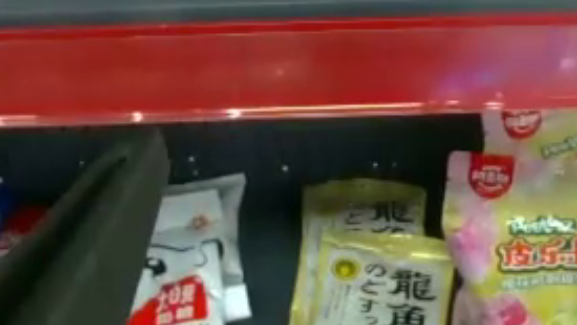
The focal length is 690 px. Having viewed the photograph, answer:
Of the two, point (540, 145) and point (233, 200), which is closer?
point (540, 145)

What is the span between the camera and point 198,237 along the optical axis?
716mm

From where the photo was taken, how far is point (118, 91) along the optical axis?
302 mm

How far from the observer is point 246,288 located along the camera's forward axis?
71.4cm

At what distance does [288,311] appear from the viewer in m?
0.69

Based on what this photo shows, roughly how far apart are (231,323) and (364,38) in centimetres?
46.3

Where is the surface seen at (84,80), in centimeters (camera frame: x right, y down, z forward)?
(-8.3, -3.4, 30.2)

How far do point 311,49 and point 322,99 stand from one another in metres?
0.02

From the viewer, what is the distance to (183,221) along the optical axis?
73.1 centimetres

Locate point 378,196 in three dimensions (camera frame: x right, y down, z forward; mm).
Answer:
(104, 38, 772)

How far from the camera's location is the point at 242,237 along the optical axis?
76.6 cm

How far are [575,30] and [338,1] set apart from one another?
0.10 meters

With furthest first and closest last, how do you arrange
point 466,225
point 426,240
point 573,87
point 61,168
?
point 61,168, point 426,240, point 466,225, point 573,87

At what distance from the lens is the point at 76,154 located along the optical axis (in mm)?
827

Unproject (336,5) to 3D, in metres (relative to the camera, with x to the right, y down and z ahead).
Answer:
(0.021, -0.066, 0.291)

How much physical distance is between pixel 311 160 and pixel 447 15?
531mm

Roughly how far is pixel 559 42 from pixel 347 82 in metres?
0.09

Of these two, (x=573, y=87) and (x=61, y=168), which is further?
(x=61, y=168)

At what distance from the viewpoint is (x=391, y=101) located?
297 mm

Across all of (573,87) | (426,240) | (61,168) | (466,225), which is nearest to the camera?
(573,87)

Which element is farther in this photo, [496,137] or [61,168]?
[61,168]

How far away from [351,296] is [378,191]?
15.3 cm

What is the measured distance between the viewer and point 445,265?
68.3 cm
